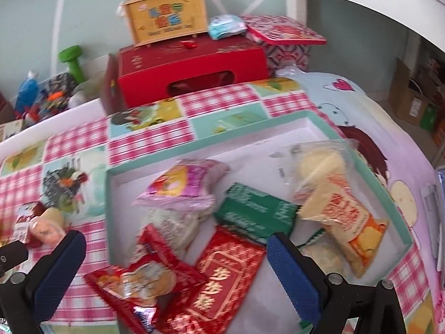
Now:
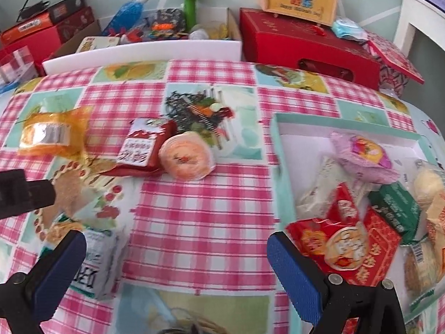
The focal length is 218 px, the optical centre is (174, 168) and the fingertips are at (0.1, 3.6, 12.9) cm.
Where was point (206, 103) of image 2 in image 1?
[69, 174]
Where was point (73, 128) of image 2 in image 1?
out of view
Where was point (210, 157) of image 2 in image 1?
[58, 227]
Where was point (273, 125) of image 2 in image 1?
[105, 183]
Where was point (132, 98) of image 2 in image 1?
[23, 185]
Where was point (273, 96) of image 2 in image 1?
[122, 145]
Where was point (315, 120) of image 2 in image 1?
[155, 157]
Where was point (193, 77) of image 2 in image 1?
[61, 152]
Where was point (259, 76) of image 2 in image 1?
[113, 129]
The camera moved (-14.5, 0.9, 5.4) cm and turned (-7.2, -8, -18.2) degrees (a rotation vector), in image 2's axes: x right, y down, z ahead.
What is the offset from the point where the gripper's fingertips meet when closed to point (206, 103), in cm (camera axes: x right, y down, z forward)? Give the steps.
Same point in image 1: (69, 174)
Lens distortion: too large to triangulate
Depth: about 26.0 cm
Right of the camera: about 4.0 cm
Down from the camera: about -8.0 cm
Offset = (right, down, depth) - fingertips = (4.0, -8.0, 26.0) - (0.1, 3.6, 12.9) = (3.9, -11.6, 13.1) cm
Is that point where the fingertips would close? no
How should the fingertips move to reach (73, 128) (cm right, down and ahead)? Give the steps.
Same point in image 1: out of view, so can't triangulate
Depth: about 21.0 cm
Right of the camera: about -10.7 cm
Down from the camera: about -4.2 cm
Offset = (right, down, depth) - fingertips = (-10.7, -4.2, 21.0) - (0.1, 3.6, 12.9) = (-10.8, -7.8, 8.1) cm
Is that point where the fingertips would close? no
